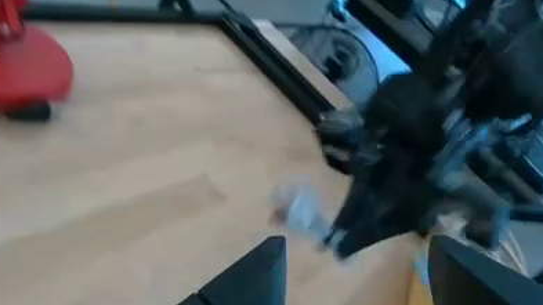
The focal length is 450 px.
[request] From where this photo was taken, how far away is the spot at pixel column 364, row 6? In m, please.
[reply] I'd estimate 1.105 m.
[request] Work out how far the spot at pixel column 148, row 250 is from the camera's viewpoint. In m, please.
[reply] Somewhere near 0.460 m.
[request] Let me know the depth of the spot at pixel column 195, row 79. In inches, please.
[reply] Around 28.3 in.
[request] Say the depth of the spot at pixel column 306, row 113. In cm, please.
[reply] Roughly 81.1 cm from the viewpoint.
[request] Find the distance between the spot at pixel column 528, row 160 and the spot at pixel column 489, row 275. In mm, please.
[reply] Estimated: 1030 mm.
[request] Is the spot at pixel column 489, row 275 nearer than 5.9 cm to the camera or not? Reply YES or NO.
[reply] NO
